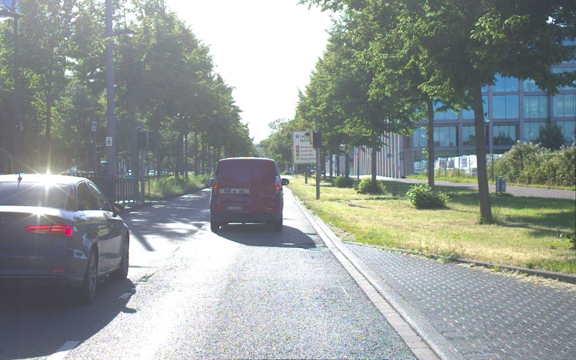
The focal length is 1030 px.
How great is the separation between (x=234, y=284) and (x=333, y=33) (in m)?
46.0

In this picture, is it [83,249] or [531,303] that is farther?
[531,303]

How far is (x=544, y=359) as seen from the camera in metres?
7.94

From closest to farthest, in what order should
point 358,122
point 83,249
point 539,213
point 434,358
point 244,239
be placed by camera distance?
point 434,358 → point 83,249 → point 244,239 → point 539,213 → point 358,122

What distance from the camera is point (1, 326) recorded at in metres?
10.1

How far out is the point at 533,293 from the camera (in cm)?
1197

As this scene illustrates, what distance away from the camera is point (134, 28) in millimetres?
47629

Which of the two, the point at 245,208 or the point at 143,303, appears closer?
the point at 143,303

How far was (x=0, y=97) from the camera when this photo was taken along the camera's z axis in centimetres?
6472

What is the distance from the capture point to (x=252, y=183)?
23764 mm

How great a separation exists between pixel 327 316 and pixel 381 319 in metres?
0.59

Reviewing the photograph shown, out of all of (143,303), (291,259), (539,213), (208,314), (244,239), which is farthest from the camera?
(539,213)

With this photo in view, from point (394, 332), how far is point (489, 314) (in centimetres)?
124

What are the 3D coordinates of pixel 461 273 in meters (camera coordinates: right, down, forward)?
(2.51, 1.37, 14.71)

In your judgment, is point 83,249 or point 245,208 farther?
point 245,208

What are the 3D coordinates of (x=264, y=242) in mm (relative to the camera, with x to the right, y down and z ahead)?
(-467, 1409, 21981)

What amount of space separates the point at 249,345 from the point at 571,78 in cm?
2043

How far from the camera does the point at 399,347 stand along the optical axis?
894 cm

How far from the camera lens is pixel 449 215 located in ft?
110

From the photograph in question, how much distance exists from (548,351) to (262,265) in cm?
886

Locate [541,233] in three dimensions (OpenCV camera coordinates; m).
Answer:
(6.05, 1.35, 24.38)

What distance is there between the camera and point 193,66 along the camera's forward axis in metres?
48.1

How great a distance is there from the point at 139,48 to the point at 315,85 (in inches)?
1370
